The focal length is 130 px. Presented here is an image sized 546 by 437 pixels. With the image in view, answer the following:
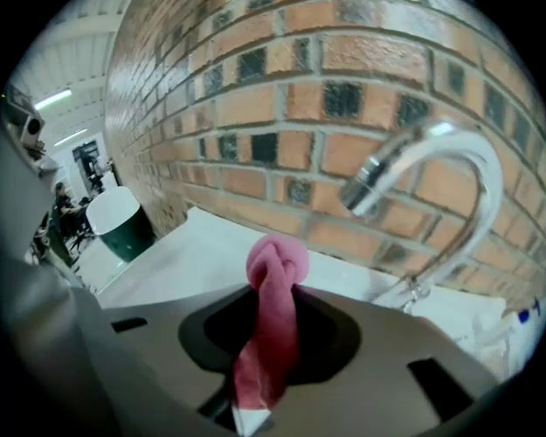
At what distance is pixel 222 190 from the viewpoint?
0.883ft

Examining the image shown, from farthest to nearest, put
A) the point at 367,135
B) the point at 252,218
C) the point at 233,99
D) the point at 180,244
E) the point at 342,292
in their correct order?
1. the point at 180,244
2. the point at 252,218
3. the point at 342,292
4. the point at 233,99
5. the point at 367,135

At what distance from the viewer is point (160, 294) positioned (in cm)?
21.2

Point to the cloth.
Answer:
(278, 260)

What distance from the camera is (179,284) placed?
0.780 ft

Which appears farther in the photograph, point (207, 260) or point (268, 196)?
point (207, 260)

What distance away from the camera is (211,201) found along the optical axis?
12.28 inches

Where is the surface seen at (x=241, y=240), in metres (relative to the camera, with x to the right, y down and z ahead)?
(-0.070, 0.050, 0.288)

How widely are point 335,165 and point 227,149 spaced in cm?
17.7

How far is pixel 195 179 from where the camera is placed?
0.302 m

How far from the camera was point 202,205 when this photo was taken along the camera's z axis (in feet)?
1.142

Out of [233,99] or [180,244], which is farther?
[180,244]

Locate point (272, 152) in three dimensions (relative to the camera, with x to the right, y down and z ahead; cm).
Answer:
(-0.1, -9.4, 17.5)

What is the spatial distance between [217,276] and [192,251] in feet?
0.336

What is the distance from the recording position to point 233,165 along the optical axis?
220 millimetres

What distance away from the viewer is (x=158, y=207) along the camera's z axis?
0.650m

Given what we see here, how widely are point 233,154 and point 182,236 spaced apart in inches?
10.64

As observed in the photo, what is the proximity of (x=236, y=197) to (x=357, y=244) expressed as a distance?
0.781 feet

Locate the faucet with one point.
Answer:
(491, 182)
